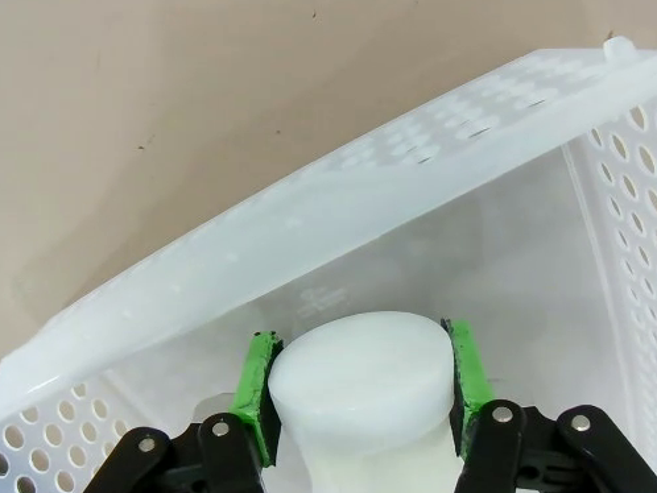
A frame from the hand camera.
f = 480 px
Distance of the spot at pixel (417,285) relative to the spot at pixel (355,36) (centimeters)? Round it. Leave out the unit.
8
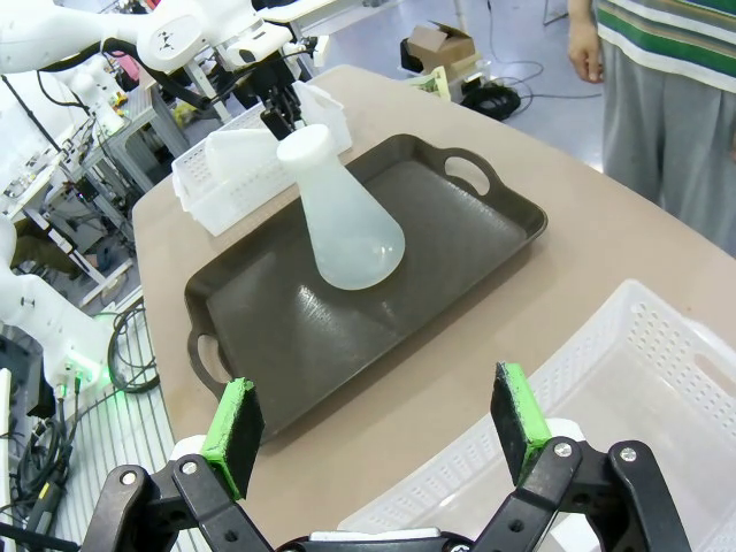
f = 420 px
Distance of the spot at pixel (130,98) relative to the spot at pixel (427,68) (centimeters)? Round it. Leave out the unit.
198
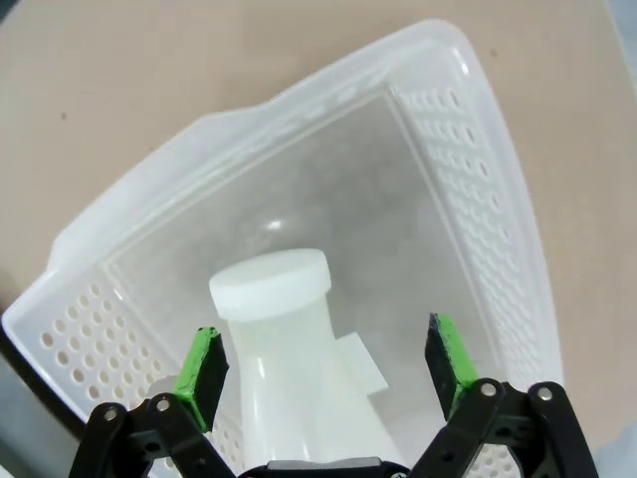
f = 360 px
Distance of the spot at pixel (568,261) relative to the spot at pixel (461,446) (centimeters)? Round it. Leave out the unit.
17
